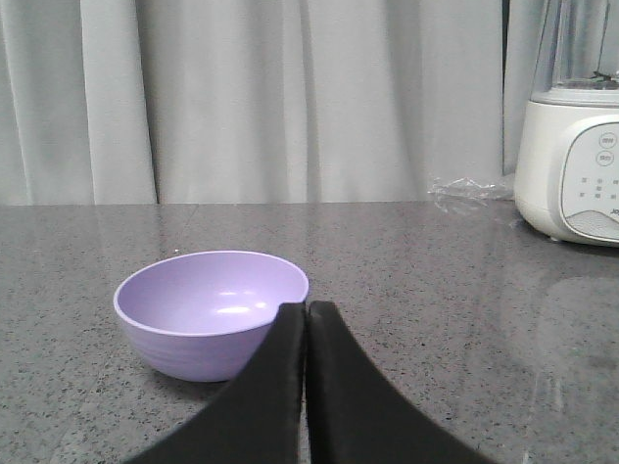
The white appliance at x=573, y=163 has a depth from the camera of 535 millimetres.
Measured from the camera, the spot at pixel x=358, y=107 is 748 millimetres away.
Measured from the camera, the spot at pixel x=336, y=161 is 781 millimetres away.
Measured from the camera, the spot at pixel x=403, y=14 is 724 millimetres away.
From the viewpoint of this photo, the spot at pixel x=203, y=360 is 295 millimetres away.
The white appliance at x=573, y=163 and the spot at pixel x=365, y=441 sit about 557 millimetres from each other.
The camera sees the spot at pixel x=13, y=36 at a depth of 674 millimetres.
